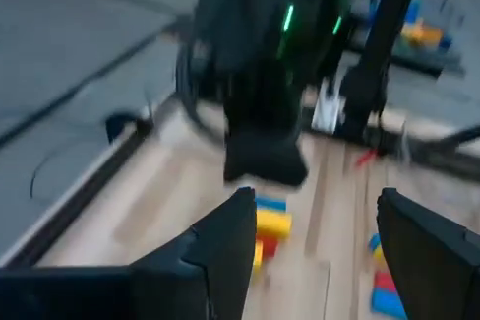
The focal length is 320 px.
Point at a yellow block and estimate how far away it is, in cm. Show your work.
Pixel: (273, 222)
Opposite edges: (271, 235), (275, 212)
Span in pixels = √((275 - 271)² + (235 - 212)²) = 23 px
Actual span ≈ 3.4 cm
Depth = focal length · actual span / span in pixels = 320 · 3.4 / 23 = 47.3 cm
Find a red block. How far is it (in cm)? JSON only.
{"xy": [383, 281], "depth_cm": 44.7}
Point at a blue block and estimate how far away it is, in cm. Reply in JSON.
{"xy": [386, 300], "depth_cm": 42.5}
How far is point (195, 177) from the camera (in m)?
0.53
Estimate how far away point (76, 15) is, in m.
2.61
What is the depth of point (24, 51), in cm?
211.9
